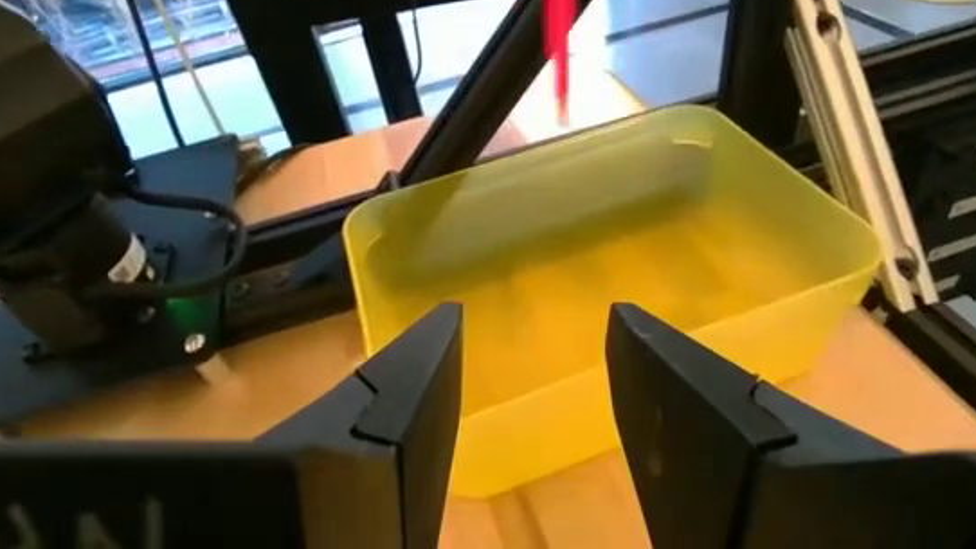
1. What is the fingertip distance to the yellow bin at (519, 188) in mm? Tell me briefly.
About 182 mm straight-line.
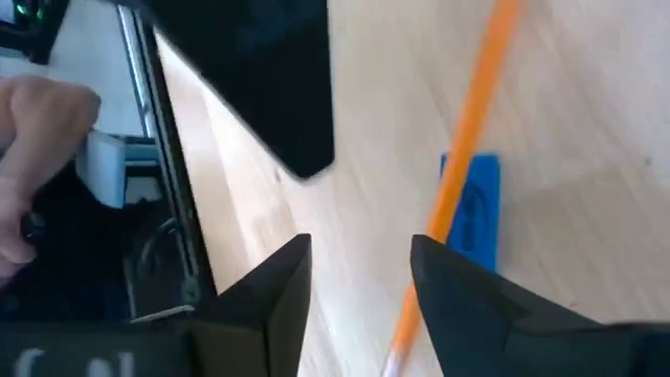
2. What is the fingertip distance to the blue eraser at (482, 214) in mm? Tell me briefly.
About 47 mm straight-line.
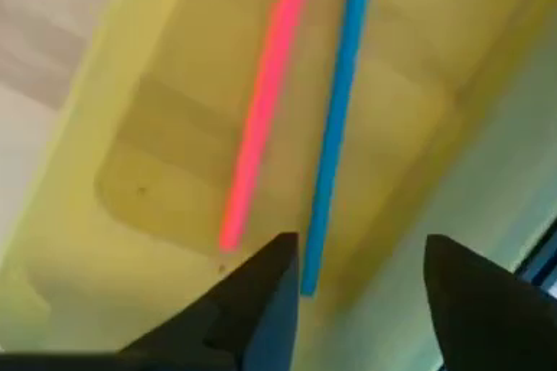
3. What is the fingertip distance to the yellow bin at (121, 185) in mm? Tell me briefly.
About 109 mm straight-line.
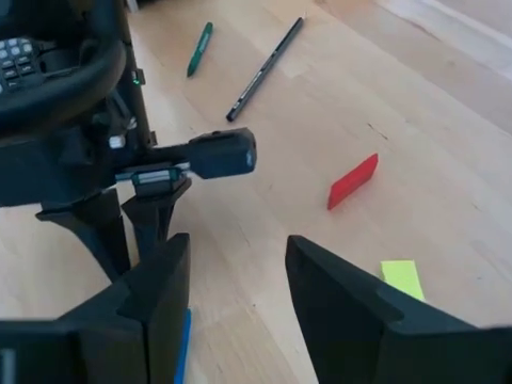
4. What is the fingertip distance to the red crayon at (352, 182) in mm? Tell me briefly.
About 168 mm straight-line.
